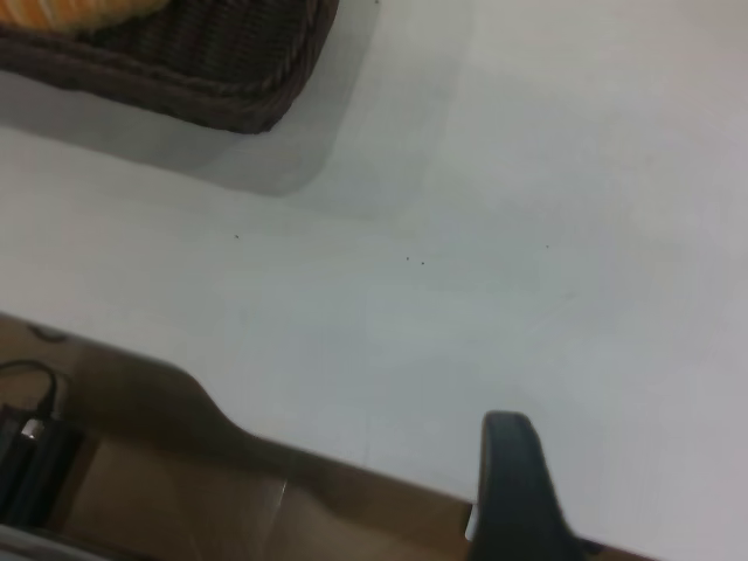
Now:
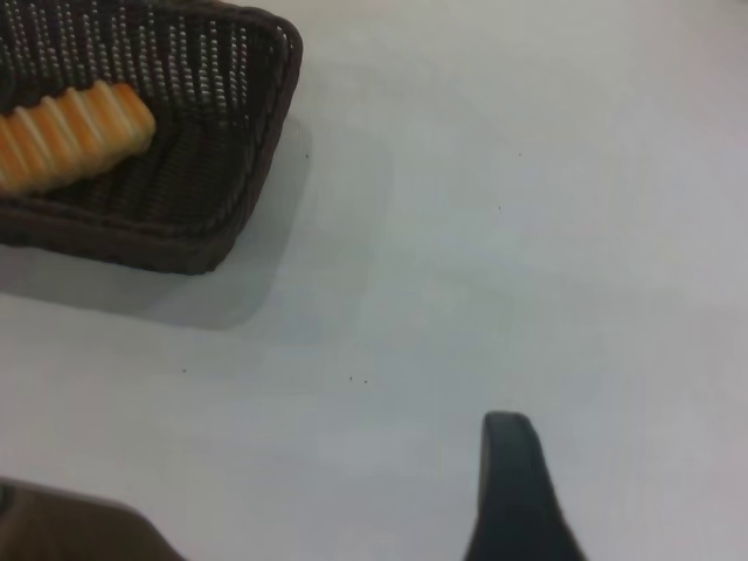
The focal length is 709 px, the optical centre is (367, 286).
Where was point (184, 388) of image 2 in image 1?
[235, 254]
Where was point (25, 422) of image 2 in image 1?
[78, 276]
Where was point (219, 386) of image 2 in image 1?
[271, 255]
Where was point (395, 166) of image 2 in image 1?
[475, 19]
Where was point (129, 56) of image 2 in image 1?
out of view
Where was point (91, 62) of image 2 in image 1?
out of view
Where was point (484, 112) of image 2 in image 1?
out of view
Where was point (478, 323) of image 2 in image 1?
[549, 207]
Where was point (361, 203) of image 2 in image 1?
[434, 62]
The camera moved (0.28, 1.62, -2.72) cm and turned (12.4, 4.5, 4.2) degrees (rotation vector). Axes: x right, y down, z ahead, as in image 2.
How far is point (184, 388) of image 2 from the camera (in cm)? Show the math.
In image 1: (235, 254)
Lens distortion: small
Corrected for the turn = (235, 254) rotated by (-12.4, -4.5, -4.2) degrees = (177, 422)
Shift in y = 422 − 388 = 34 px
Pixels from centre = 422 − 286 = 136 px
Depth = (focal length × move down − pixels from centre × move ahead) ÷ shift = (709 × 1.62 − 136 × (-2.72)) ÷ 34 = (1148.58 − (-369.92)) ÷ 34 = 1518.5 ÷ 34 = 44.7 cm
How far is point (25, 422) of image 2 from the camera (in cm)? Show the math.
In image 1: (78, 276)
Lens distortion: small
Corrected for the turn = (78, 276) rotated by (-12.4, -4.5, -4.2) degrees = (8, 459)
Shift in y = 459 − 422 = 37 px
Pixels from centre = 459 − 286 = 173 px
Depth = (focal length × move down − pixels from centre × move ahead) ÷ shift = (709 × 1.62 − 173 × (-2.72)) ÷ 37 = (1148.58 − (-470.56)) ÷ 37 = 1619.14 ÷ 37 = 43.8 cm
